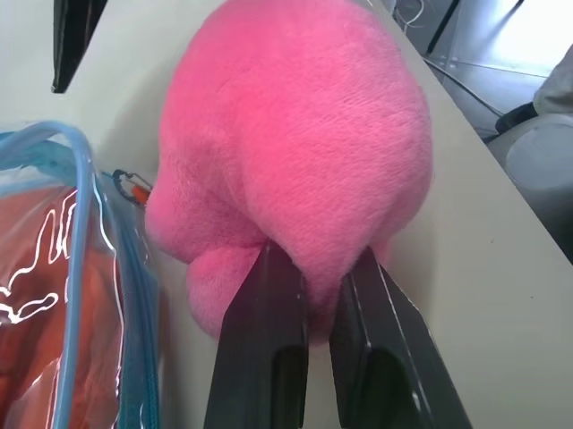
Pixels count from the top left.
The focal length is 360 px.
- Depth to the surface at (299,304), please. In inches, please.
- 2.4 in.
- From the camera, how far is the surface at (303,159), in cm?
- 7.1 cm.
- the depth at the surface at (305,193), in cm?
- 7.0 cm.
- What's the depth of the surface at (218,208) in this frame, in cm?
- 9.5 cm.
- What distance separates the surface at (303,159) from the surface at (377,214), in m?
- 0.018 m.
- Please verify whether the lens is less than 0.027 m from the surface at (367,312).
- No.
